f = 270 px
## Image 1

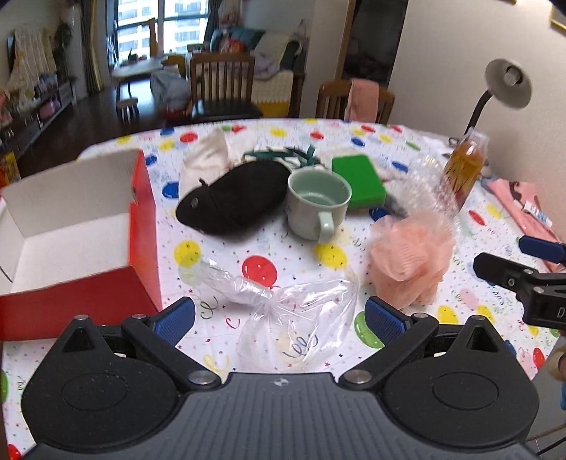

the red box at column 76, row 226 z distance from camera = 34.1 centimetres.
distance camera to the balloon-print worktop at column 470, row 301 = 32.4 centimetres.
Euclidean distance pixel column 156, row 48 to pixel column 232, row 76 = 303.3 centimetres.
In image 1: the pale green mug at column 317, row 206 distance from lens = 31.4 centimetres.
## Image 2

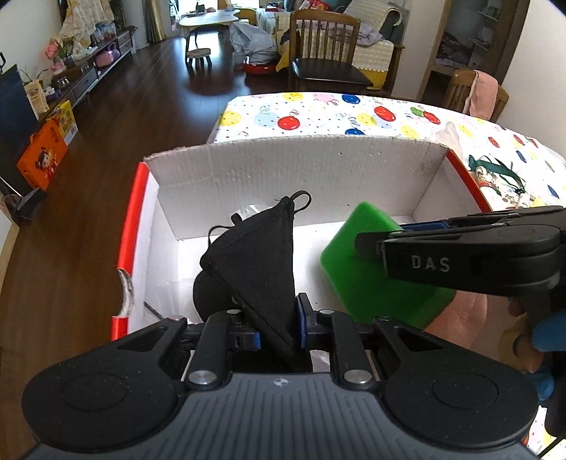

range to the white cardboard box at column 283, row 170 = 21.3 centimetres.
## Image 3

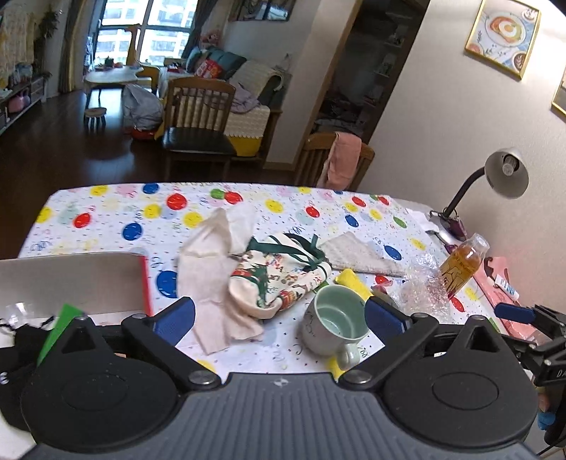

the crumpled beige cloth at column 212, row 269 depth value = 40.0 centimetres.
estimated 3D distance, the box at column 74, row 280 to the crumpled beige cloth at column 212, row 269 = 21.2 centimetres.
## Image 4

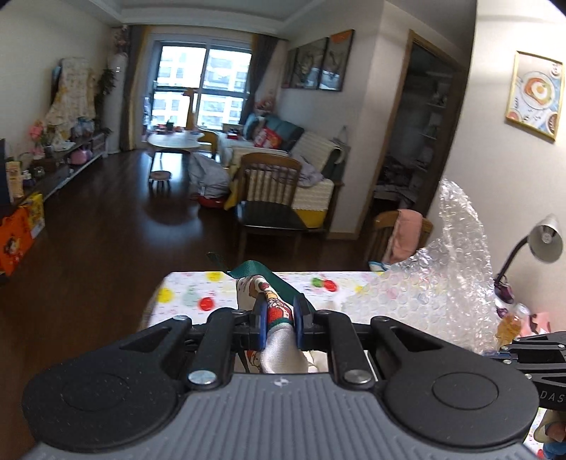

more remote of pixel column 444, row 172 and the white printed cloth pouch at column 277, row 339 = Pixel column 444, row 172.
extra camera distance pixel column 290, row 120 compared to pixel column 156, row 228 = 139.7 centimetres.
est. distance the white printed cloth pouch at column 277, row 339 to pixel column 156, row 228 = 222.1 centimetres.
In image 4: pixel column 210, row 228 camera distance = 222.0 centimetres.
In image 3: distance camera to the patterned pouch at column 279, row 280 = 41.8 centimetres.
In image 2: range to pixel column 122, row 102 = 185.0 centimetres.
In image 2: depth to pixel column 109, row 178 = 128.9 centimetres.
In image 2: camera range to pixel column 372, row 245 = 17.4 centimetres.
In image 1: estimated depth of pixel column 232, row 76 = 158.0 centimetres.
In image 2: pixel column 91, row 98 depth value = 196.3 centimetres.
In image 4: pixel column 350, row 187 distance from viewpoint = 226.2 centimetres.
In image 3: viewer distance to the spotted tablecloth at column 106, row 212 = 41.5 centimetres.
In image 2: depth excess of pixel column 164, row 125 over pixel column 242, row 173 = 139.0 centimetres.
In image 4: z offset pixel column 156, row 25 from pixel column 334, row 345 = 288.7 centimetres.
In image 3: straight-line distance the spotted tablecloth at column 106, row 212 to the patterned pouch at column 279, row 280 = 34.0 centimetres.
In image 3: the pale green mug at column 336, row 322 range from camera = 38.1 centimetres.
